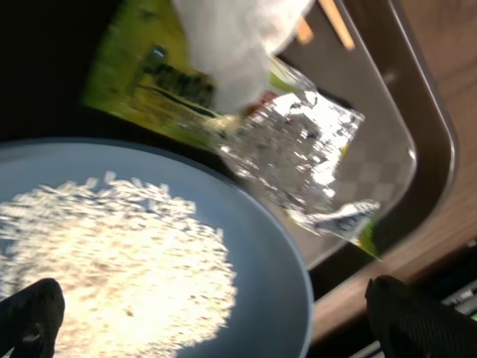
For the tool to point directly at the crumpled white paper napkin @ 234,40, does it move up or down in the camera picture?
Looks like up.
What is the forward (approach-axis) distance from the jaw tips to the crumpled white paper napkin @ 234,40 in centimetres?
Around 6.0 centimeters to go.
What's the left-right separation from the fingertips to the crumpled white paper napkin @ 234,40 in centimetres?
Looks like 0.7 centimeters right.
